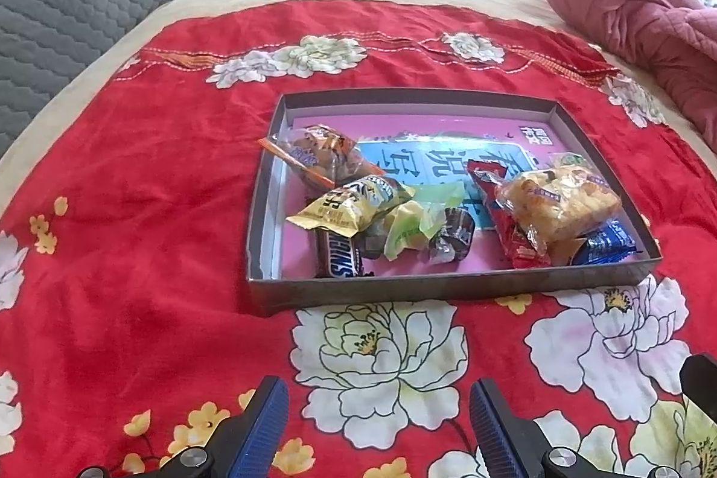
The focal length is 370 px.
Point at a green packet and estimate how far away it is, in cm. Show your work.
Position in the image: (414, 221)
Edge pixels: (403, 203), (438, 231)
Size in the image = sqrt((438 - 403)^2 + (231 - 203)^2) = 45 px
Real size: about 2.9 cm
Depth = focal length * real size / size in the image = 370 * 2.9 / 45 = 23.8 cm
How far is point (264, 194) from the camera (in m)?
0.26
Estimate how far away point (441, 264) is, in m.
0.25
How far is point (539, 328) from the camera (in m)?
0.23
